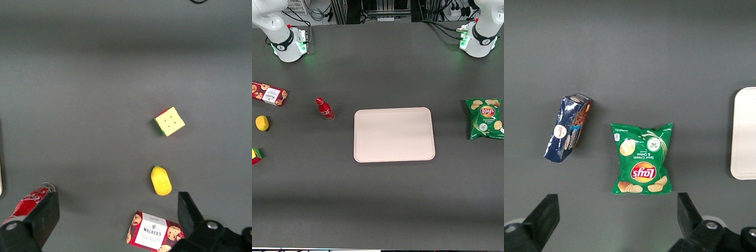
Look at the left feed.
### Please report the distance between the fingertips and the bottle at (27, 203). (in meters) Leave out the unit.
0.420

